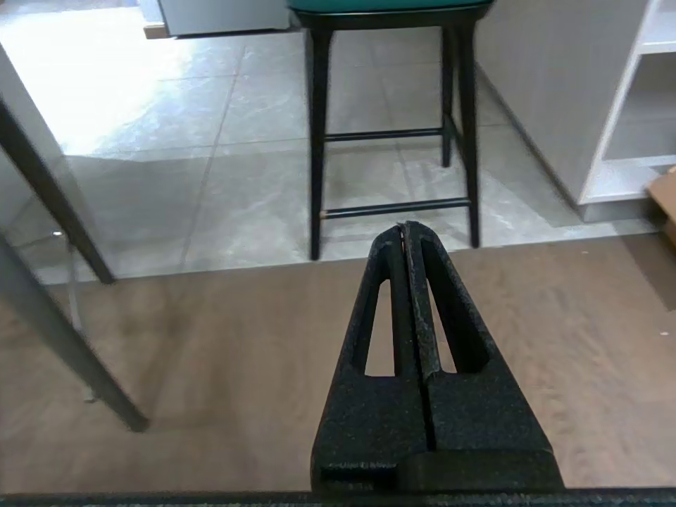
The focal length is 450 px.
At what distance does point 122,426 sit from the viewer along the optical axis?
33.54 inches

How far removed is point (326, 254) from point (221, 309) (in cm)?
27.9

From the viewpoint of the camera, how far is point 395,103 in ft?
5.584

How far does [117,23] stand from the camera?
8.441 feet

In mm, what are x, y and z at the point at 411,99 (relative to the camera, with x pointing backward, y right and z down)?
(-1723, 281, -586)

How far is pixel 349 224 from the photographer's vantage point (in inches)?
47.49

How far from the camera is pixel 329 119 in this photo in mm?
1647

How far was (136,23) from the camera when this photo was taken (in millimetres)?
2553

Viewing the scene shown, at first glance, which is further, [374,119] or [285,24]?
[285,24]

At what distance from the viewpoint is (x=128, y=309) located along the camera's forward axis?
1.051m

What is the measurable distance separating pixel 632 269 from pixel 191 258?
1.062 metres

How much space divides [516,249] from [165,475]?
2.887 feet

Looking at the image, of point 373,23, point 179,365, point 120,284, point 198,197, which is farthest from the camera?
point 198,197

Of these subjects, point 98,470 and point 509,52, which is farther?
point 509,52

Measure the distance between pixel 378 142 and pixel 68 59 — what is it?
1662 mm

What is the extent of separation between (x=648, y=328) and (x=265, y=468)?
804 mm

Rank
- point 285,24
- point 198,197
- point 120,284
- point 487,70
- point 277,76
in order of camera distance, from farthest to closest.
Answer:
point 285,24, point 277,76, point 487,70, point 198,197, point 120,284

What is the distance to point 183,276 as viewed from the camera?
111.5cm

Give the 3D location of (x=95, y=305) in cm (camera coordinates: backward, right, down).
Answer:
(-106.9, -55.1, 12.0)

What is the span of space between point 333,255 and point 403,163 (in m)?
0.458

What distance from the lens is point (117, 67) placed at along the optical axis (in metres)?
2.109

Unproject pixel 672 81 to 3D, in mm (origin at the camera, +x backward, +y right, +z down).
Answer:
(-1185, 917, -473)

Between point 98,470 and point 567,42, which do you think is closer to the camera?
point 98,470
